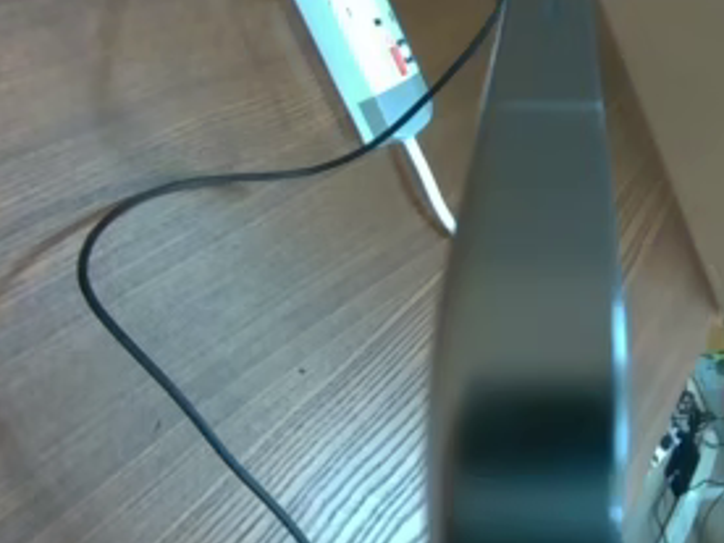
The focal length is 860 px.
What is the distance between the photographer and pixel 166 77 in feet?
1.491

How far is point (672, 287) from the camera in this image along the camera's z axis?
0.834 metres

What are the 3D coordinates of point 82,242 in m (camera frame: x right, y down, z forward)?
(-0.119, -0.013, 0.406)

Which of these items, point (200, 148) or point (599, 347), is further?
point (200, 148)

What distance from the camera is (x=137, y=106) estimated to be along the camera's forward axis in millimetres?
439

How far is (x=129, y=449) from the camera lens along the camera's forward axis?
1.319 ft

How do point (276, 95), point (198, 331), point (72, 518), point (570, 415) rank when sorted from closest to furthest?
1. point (570, 415)
2. point (72, 518)
3. point (198, 331)
4. point (276, 95)

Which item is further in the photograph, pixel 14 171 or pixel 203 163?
pixel 203 163

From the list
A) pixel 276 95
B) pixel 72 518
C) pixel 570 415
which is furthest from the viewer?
pixel 276 95

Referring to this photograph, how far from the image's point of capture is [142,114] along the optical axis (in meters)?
0.441

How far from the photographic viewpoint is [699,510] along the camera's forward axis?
7.501 ft

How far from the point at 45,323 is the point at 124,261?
0.047 metres

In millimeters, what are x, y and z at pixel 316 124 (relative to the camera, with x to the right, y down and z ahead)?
(-25, -87, 522)

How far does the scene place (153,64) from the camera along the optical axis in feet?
1.480

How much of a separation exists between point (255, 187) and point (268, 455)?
0.142 m

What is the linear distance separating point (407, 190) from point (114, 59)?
0.203m

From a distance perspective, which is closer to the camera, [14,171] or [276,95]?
[14,171]

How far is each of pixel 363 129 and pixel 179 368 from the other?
19.9cm

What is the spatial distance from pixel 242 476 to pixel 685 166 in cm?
62.0

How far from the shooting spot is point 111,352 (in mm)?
406

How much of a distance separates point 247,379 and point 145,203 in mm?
99

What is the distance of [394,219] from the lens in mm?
555

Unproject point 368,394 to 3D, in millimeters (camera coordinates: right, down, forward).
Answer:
(6, 72, 508)
